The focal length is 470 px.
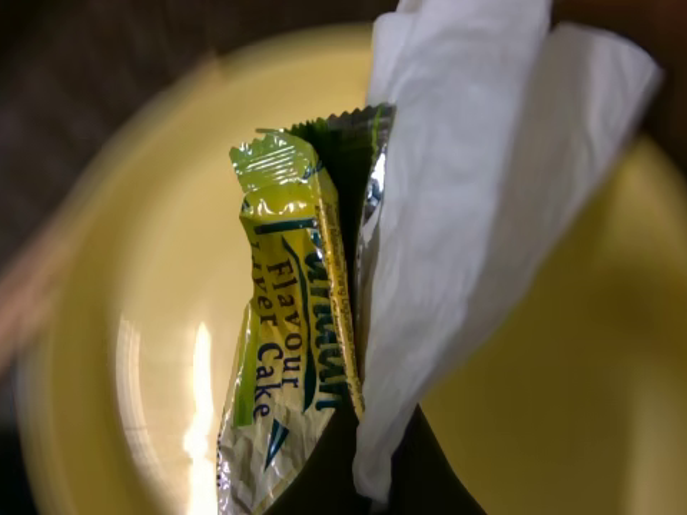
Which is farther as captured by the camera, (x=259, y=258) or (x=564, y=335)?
(x=564, y=335)

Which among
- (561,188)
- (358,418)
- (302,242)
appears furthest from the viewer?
(561,188)

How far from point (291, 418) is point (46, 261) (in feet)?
0.391

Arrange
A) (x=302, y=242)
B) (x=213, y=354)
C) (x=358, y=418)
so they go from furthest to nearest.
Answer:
(x=213, y=354)
(x=302, y=242)
(x=358, y=418)

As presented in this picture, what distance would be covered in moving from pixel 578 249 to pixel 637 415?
0.177ft

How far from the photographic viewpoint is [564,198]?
134 millimetres

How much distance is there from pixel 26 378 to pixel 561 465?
18.4 cm

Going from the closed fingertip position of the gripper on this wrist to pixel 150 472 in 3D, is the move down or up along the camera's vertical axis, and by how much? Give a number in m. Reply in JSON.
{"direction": "down", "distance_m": 0.039}

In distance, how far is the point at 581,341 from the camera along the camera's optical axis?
0.139 m

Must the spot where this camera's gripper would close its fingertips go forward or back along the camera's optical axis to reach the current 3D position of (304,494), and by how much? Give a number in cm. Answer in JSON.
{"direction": "back", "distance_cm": 3.8}

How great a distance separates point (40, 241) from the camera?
0.561 feet

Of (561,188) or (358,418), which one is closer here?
(358,418)

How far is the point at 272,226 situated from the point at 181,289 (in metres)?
0.071

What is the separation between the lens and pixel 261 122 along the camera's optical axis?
0.478 feet

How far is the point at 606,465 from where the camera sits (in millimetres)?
137

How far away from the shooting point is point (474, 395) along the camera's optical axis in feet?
0.474

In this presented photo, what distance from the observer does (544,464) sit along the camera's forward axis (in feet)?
0.461

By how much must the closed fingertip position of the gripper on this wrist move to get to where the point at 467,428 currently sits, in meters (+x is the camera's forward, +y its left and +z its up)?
(0.050, -0.034, -0.020)

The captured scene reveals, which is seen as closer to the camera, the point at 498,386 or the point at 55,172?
the point at 498,386

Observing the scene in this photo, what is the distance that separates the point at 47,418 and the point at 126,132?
97 millimetres

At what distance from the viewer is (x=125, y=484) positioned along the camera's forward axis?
0.515 feet

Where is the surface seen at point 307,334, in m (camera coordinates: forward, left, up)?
(0.103, 0.008, -0.017)

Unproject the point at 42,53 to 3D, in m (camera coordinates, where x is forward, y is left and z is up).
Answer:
(0.171, 0.107, 0.073)

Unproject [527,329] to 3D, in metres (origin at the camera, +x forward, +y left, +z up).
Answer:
(0.142, -0.058, -0.023)

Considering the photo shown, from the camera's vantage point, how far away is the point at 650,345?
0.134m

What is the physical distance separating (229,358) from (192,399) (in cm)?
2.0

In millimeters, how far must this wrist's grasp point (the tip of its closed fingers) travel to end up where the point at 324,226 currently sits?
42
